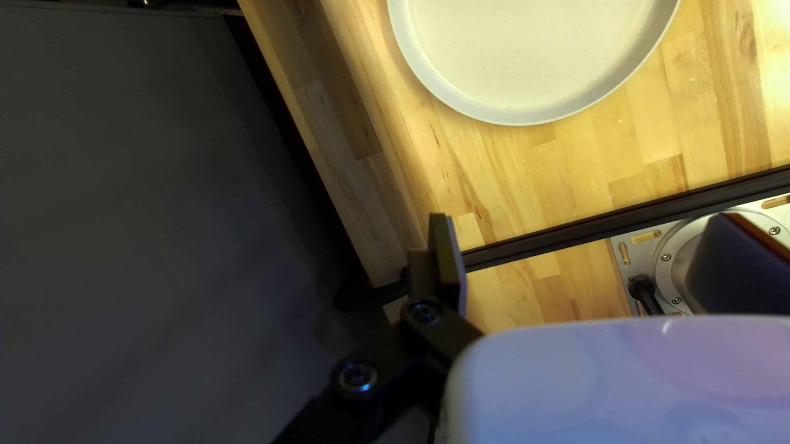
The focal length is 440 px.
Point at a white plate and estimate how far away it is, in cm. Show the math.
Location: (535, 66)
Opposite edges: (407, 63), (643, 63)
Size in the image = 643 - 407 = 236 px
Physical size ≈ 21.4 cm
Depth = focal length × physical size / size in the image = 440 × 21.4 / 236 = 39.9 cm
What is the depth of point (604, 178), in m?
0.452
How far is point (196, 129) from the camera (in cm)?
49.5
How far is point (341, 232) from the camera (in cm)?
55.6
